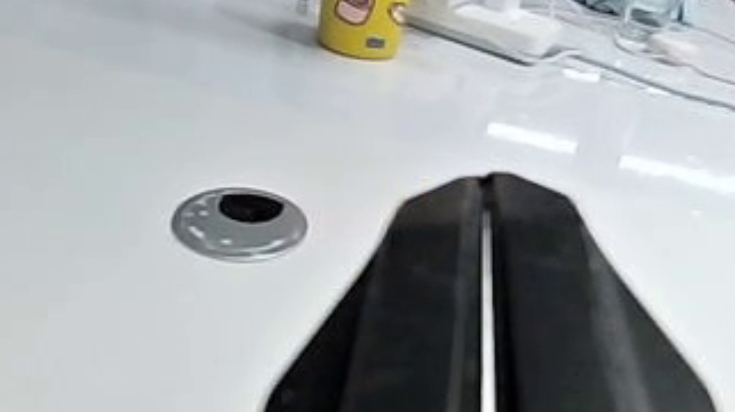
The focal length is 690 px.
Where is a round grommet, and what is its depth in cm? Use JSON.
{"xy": [234, 223], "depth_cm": 30.6}
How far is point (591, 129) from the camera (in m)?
0.528
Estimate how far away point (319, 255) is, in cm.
30.4
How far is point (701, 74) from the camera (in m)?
0.754
